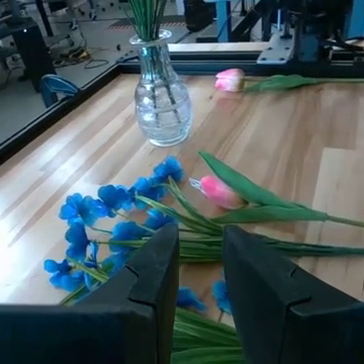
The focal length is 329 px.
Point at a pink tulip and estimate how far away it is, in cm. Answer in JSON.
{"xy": [217, 190], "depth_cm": 30.9}
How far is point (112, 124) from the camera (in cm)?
50.6
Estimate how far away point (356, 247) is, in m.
0.269
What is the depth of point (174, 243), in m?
0.089
